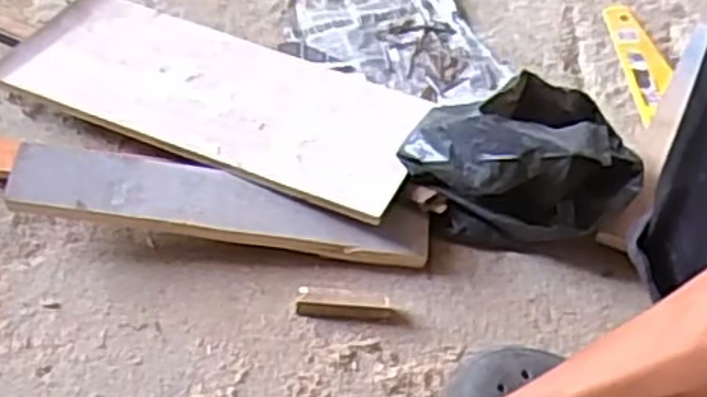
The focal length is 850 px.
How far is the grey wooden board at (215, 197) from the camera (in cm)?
74.1
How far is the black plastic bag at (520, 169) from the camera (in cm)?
73.9
